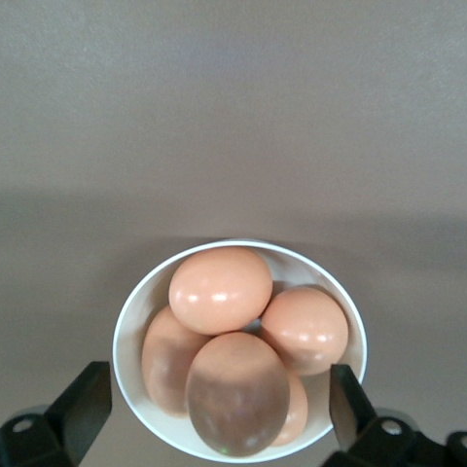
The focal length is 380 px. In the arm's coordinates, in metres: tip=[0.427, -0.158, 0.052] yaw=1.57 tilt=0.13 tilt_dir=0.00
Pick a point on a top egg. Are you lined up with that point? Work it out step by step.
Top egg: at (235, 392)
Where the gripper would land: (223, 372)
Error right in the picture ≈ 0.005 m
Error up in the picture ≈ 0.001 m
Picture right, in the arm's axes = (cos(yaw), sin(yaw)) = (cos(1.57), sin(1.57)) = (0.001, 1.000)
Picture up, in the arm's axes = (-sin(yaw), cos(yaw)) = (-1.000, 0.001)
Move = error right · picture right + error up · picture up = 0.005 · (0.001, 1.000) + 0.001 · (-1.000, 0.001) = (-0.001, 0.005) m
Target = tip + move = (0.427, -0.158) + (-0.001, 0.005) = (0.426, -0.153) m
Distance to move = √((-0.001)² + 0.005²) = 0.005 m
Lined up (within 0.02 m)? 0.005 < 0.02, so yes
